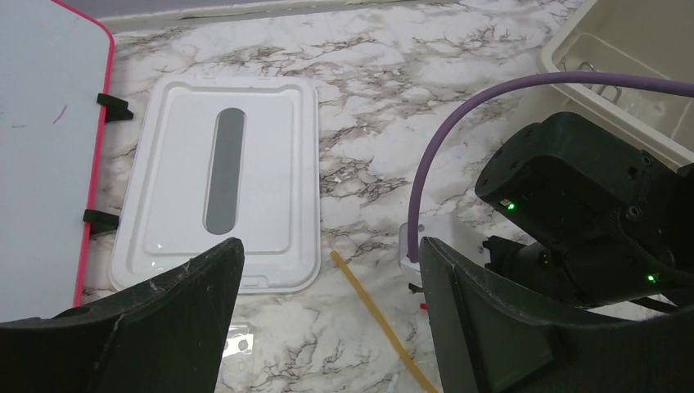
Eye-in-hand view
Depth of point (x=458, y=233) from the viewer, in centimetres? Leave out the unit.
26.7

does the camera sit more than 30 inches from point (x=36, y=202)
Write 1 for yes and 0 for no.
0

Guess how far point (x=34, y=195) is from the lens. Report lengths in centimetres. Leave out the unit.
33.3

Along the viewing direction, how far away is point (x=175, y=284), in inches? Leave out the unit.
3.6

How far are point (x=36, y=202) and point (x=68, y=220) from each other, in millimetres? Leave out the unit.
30

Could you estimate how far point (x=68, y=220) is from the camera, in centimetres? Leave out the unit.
34.8

